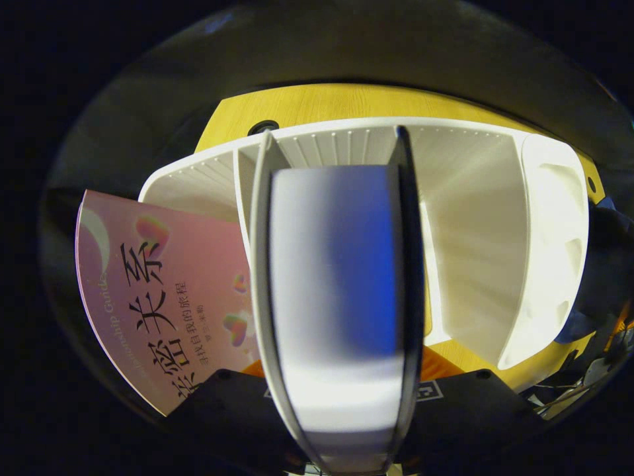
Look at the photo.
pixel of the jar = not found
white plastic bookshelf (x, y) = (492, 231)
